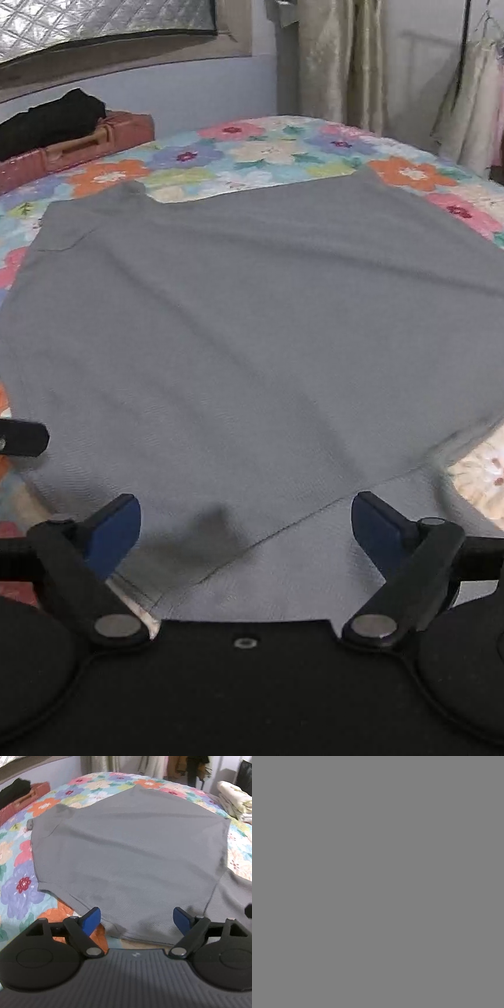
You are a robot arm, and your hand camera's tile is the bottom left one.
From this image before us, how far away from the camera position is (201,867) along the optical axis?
0.338 m

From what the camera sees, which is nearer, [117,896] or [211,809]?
[117,896]

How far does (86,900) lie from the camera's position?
0.919 feet

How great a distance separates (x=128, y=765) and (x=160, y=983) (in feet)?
6.166

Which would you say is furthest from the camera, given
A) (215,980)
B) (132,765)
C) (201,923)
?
(132,765)

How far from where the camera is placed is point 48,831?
15.93 inches

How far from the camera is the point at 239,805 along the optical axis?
1.603 feet

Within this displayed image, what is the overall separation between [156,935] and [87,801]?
580 mm

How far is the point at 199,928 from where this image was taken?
0.079 meters

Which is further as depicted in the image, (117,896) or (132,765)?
(132,765)

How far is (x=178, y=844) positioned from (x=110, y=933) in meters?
0.297

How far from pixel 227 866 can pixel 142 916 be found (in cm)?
29.4

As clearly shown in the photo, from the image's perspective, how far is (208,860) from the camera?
1.161 ft

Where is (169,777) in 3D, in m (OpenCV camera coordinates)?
(0.370, -0.920, 0.986)

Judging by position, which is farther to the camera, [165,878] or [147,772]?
[147,772]

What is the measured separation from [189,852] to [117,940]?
0.295 meters

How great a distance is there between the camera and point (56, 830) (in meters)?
0.404

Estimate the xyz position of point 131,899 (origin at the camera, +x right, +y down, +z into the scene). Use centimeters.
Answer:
(1.0, 3.4, 28.5)

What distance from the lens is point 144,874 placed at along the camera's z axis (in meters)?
0.319

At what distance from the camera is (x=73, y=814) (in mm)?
452

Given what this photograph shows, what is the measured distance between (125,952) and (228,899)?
327 mm

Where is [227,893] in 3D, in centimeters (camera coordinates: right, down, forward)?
(24.6, 3.0, 28.9)

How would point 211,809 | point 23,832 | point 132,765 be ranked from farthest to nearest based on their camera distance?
point 132,765, point 211,809, point 23,832
